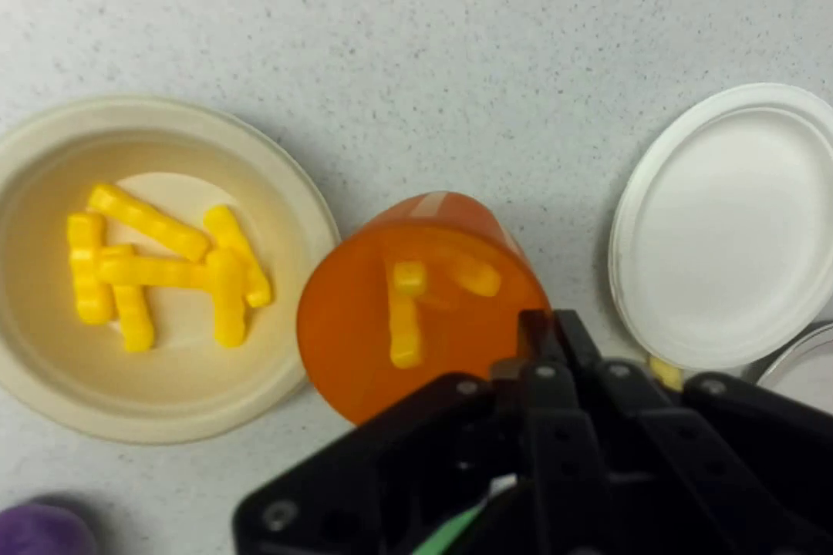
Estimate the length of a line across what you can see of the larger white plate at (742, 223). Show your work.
Actual size ≈ 18.3 cm
Opposite edges: (668, 363), (804, 90)
Size in the image = √((804 - 668)² + (363 - 90)²) = 305 px
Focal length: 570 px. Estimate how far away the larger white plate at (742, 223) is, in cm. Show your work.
Distance from the camera = focal length × actual size / size in the image = 570 × 18.3 / 305 = 34.2 cm
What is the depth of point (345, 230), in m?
0.300
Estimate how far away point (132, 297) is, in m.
0.269
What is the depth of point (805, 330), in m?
0.422
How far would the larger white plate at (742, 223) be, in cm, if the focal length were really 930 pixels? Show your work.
Distance from the camera = focal length × actual size / size in the image = 930 × 18.3 / 305 = 55.8 cm
